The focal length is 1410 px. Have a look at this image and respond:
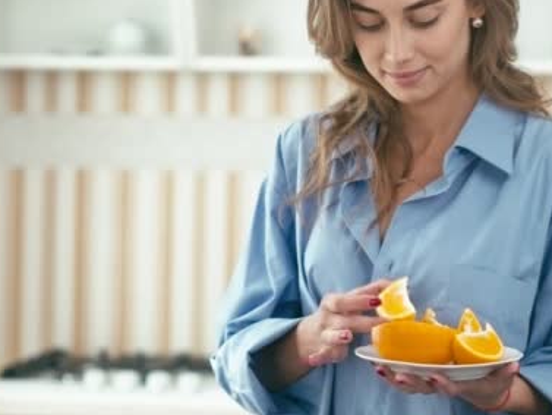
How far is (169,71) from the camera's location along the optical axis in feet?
11.7

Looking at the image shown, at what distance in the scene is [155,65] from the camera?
340cm

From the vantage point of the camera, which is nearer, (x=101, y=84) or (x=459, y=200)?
(x=459, y=200)

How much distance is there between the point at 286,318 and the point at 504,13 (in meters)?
0.47

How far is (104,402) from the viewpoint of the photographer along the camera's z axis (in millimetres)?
3069

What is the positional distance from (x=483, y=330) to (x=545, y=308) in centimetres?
15

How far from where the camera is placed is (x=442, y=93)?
1.75 m

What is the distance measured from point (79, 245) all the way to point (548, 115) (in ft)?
6.85

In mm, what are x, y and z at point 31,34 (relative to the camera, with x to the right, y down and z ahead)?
(-620, -438, 3583)

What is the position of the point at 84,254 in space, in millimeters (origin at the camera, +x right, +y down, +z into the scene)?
(-495, 121, 3652)

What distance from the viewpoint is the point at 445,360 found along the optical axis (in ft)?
5.06

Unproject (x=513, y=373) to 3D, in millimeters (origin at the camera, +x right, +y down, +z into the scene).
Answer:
(258, 180, 1526)

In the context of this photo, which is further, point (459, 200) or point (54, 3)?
point (54, 3)

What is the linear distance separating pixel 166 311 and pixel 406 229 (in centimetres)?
201

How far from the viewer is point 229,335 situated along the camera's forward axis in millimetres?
1818

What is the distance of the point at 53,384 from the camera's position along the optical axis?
319 centimetres

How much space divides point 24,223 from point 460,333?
7.57ft

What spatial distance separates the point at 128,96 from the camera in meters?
3.61

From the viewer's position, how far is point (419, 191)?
67.5 inches

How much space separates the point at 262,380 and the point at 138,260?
6.28 feet

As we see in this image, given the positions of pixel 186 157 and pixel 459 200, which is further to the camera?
pixel 186 157
